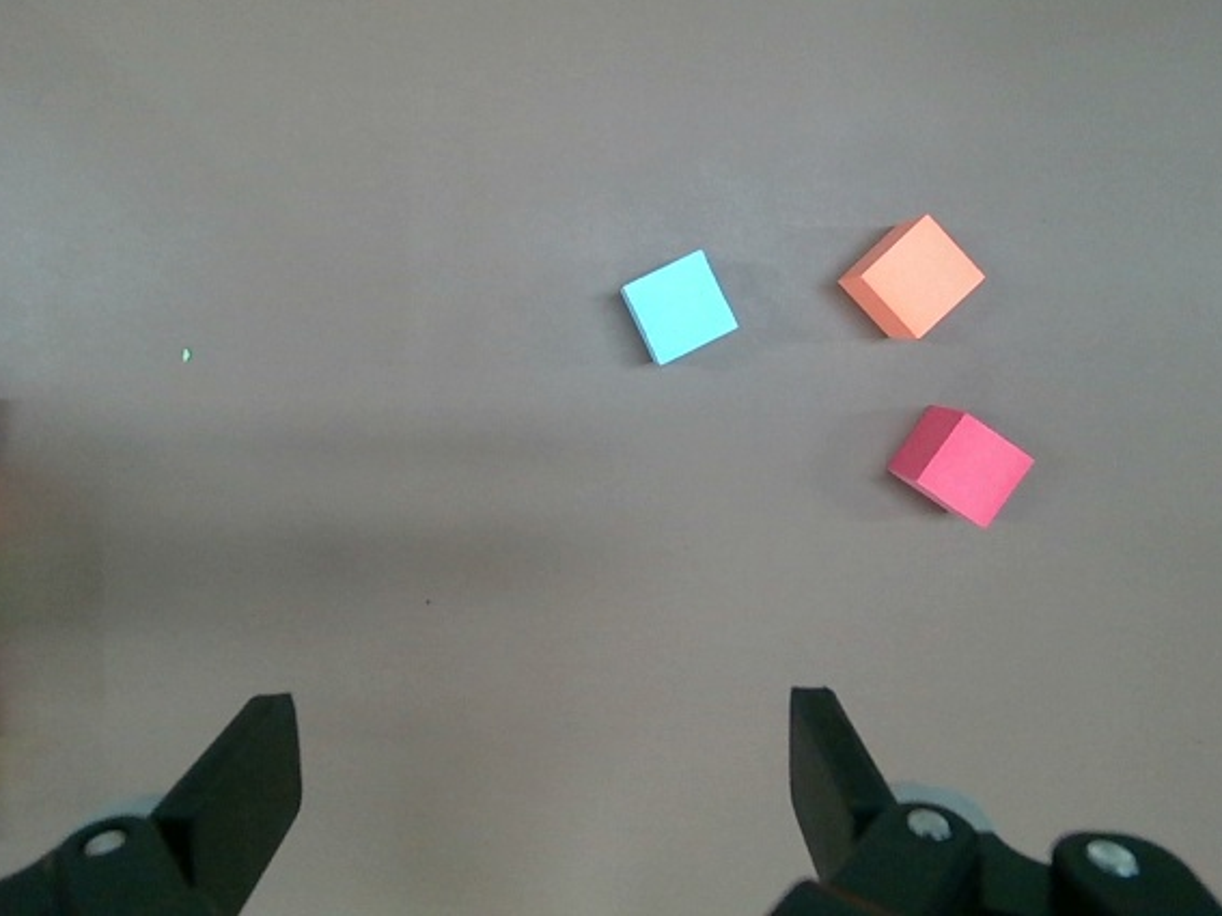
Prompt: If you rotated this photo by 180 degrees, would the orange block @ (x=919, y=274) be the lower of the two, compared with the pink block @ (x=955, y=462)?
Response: yes

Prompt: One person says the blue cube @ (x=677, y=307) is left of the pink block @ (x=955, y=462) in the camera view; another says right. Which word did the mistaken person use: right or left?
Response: right

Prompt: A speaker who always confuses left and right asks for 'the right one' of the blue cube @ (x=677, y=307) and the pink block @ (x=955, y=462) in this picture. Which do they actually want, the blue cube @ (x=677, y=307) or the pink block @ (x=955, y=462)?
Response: the blue cube

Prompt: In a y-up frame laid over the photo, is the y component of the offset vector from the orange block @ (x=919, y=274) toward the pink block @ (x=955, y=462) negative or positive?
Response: negative

